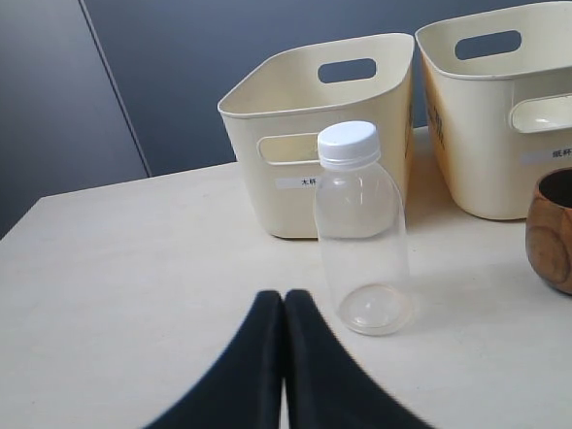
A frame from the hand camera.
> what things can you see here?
a clear bottle with a white cap, two cream bins, part of a brown wooden item, a pale table and a dark gripper tip.
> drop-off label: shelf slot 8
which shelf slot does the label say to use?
shelf slot 8
> At what distance from the camera does the surface at (x=494, y=389) appear? Roughly is fine.
13 in
> Does the surface at (x=40, y=143) or the wooden cup @ (x=562, y=232) sit farther from the camera?
The surface at (x=40, y=143)
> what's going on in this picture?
a clear bottle with a white cap stands on a pale tabletop in front of cream plastic bins, with a brown wooden item at the right edge and a dark pointed gripper tip at the bottom.
